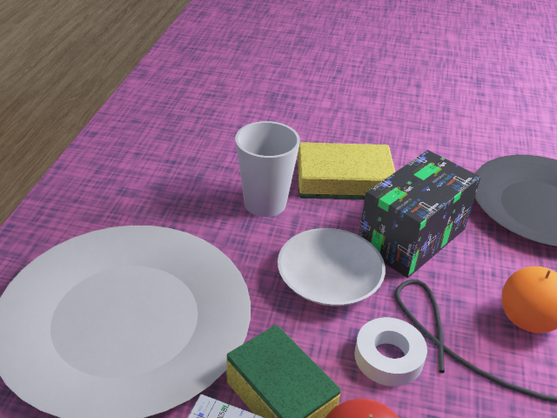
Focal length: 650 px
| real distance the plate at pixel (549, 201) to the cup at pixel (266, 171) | 35.6 cm |
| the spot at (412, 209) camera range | 65.5 cm |
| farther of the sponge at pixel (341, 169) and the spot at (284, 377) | the sponge at pixel (341, 169) |
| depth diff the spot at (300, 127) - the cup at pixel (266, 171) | 20.2 cm |
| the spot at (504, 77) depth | 103.9 cm |
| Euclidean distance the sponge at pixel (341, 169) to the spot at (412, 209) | 14.5 cm |
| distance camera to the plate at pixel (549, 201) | 79.3 cm |
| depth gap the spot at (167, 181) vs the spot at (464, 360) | 19.4 cm |
